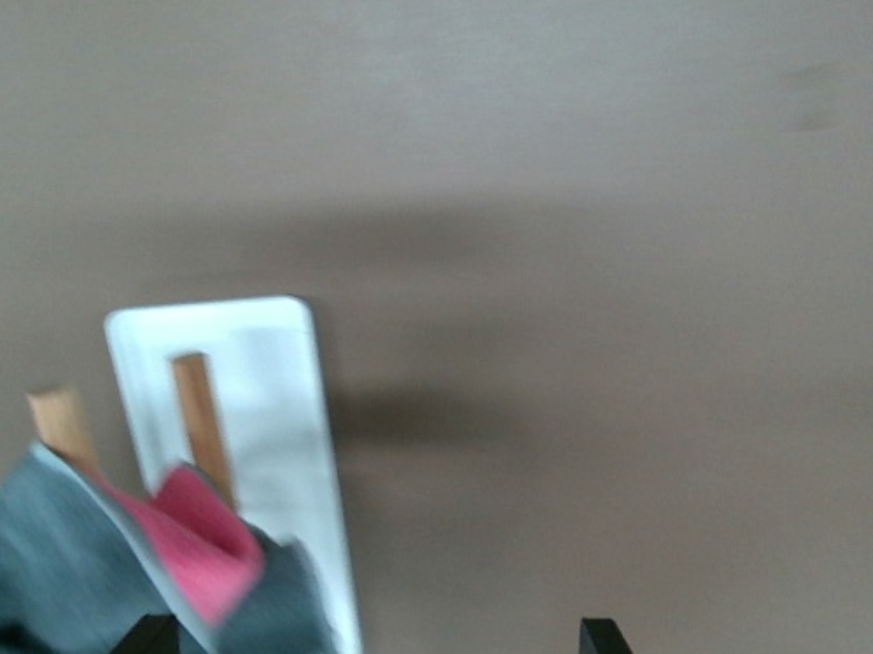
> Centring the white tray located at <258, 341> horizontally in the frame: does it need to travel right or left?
right
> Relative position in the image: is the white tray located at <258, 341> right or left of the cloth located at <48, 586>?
right
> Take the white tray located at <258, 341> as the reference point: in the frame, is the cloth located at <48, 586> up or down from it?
down
